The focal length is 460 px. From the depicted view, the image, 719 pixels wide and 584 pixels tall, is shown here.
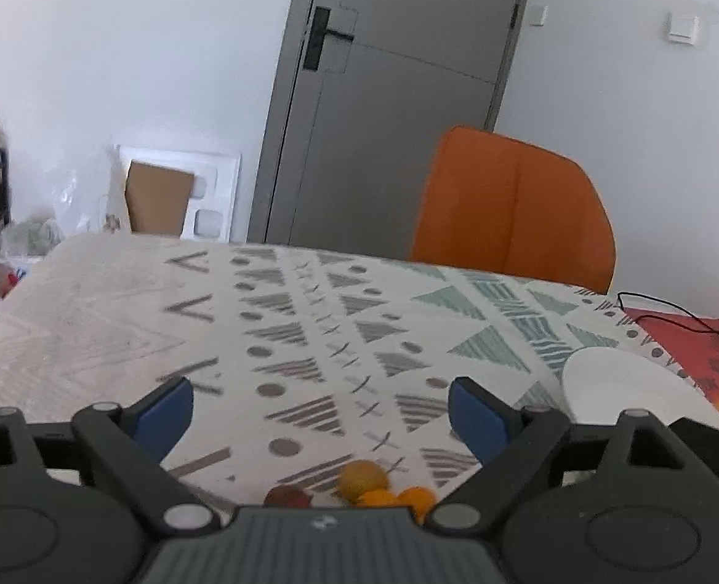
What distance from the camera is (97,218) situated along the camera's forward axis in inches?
51.81

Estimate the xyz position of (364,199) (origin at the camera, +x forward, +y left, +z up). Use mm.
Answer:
(1763, -20, 361)

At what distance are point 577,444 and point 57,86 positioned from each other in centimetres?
177.6

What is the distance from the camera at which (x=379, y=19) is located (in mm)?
1433

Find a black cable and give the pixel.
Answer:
(697, 319)

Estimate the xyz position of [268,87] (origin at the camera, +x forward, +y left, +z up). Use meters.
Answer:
(1.478, 0.311, 0.719)

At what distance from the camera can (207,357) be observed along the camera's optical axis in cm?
30.5

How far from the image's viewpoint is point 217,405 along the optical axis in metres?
0.267

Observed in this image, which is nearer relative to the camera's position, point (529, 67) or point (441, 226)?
point (441, 226)

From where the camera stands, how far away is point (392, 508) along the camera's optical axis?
0.208 feet

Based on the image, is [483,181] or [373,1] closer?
[483,181]

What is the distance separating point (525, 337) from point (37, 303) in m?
0.448

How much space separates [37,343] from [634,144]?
1352 millimetres

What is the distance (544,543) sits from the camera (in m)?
0.053

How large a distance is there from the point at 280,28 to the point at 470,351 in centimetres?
142.1

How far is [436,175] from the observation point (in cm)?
73.5

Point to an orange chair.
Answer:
[513,215]

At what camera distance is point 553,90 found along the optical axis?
1.388 meters

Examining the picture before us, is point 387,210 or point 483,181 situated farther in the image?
point 387,210
